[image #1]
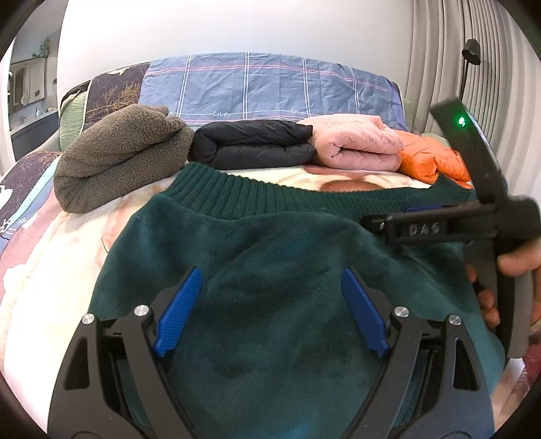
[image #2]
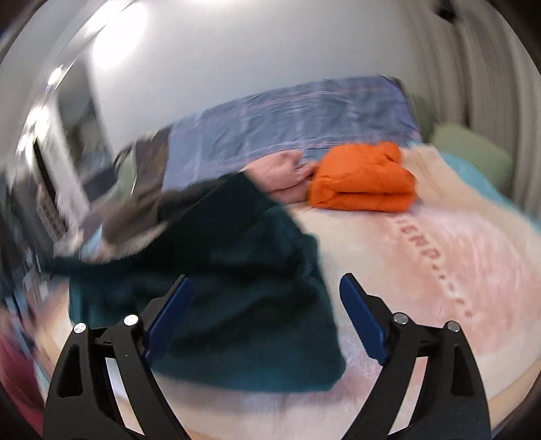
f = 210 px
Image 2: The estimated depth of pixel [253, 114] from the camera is 109.1 cm.
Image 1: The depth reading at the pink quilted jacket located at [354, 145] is 35.9 cm.
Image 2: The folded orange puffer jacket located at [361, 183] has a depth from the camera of 36.9 cm.
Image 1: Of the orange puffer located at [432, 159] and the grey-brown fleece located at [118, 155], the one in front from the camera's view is the grey-brown fleece.
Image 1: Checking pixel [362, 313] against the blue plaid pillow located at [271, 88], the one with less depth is pixel [362, 313].
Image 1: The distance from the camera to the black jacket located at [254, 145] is 34.3 cm.
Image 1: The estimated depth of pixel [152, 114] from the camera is 23.9 cm.
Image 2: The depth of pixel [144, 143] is 130.2 cm.
